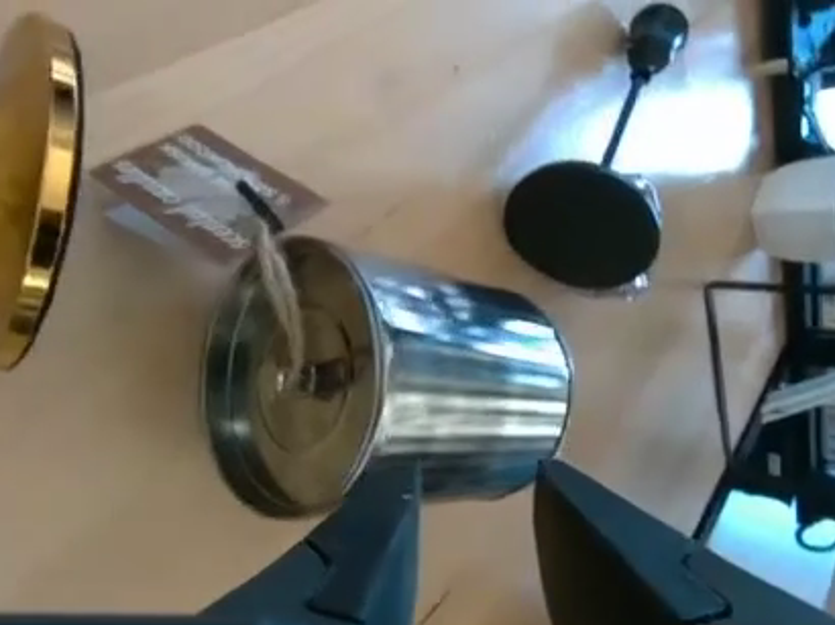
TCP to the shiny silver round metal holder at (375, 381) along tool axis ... 5 cm
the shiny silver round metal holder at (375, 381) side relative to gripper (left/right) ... left
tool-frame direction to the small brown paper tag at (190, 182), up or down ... up
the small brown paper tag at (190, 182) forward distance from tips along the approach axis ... 10 cm
